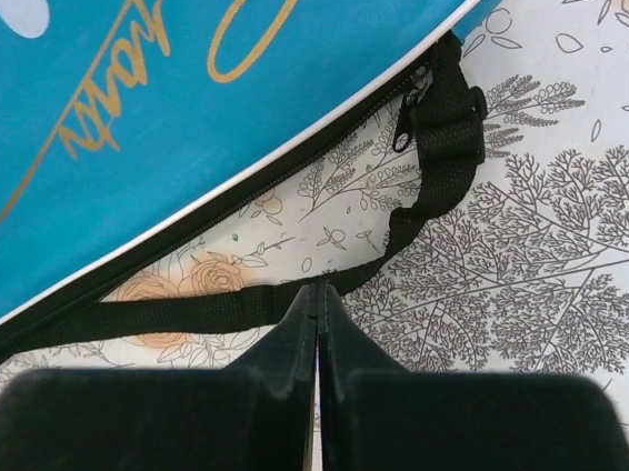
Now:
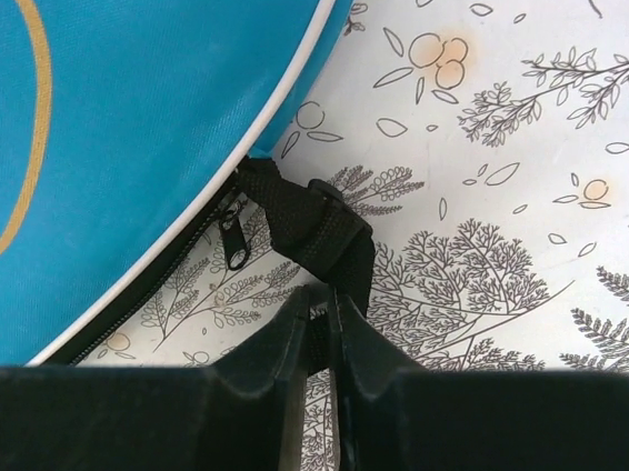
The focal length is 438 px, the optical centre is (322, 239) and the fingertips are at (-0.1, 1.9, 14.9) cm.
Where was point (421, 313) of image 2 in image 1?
[549, 234]
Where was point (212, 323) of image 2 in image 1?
[358, 204]
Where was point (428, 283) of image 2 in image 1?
[563, 204]
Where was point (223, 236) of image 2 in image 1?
[401, 112]
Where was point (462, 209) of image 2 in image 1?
[615, 134]
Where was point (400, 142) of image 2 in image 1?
[573, 59]
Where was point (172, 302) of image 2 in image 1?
[330, 176]
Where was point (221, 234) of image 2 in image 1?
[400, 110]
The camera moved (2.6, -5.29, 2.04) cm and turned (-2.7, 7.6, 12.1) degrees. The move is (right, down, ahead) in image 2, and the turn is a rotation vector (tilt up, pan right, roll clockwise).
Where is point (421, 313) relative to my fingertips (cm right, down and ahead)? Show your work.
In image 1: (549, 234)
Lens distortion: small
Corrected for the turn = (549, 234) rotated by (2.7, -7.6, -12.1) degrees = (473, 175)
Shift in y = 175 - 313 = -138 px
Pixels from centre = 175 - 239 = -64 px
Depth = (focal length * move down - pixels from centre * move ahead) / shift = (438 * (-5.29) - (-64) * 2.04) / (-138) = (-2317.02 - (-130.56)) / (-138) = -2186.46 / (-138) = 15.8 cm
Right of the camera = (x - centre x) * depth / focal length = (421 - 322) * 15.8 / 438 = 3.6 cm
Down from the camera = (y - centre y) * depth / focal length = (313 - 239) * 15.8 / 438 = 2.7 cm
From the fingertips = (right, down, depth) - fingertips = (3.6, 2.7, 15.8) - (-0.1, 1.9, 14.9) = (3.7, 0.8, 0.9) cm
Is that point where the fingertips would close? maybe
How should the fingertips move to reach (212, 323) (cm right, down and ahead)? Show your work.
In image 1: (358, 204)
Lens distortion: small
Corrected for the turn = (358, 204) rotated by (2.7, -7.6, -12.1) degrees = (290, 183)
Shift in y = 183 - 323 = -140 px
Pixels from centre = 183 - 239 = -56 px
Depth = (focal length * move down - pixels from centre * move ahead) / shift = (438 * (-5.29) - (-56) * 2.04) / (-140) = (-2317.02 - (-114.24)) / (-140) = -2202.78 / (-140) = 15.7 cm
Right of the camera = (x - centre x) * depth / focal length = (212 - 322) * 15.7 / 438 = -3.9 cm
Down from the camera = (y - centre y) * depth / focal length = (323 - 239) * 15.7 / 438 = 3.0 cm
From the fingertips = (right, down, depth) - fingertips = (-3.9, 3.0, 15.7) - (-0.1, 1.9, 14.9) = (-3.8, 1.1, 0.8) cm
Is that point where the fingertips would close? maybe
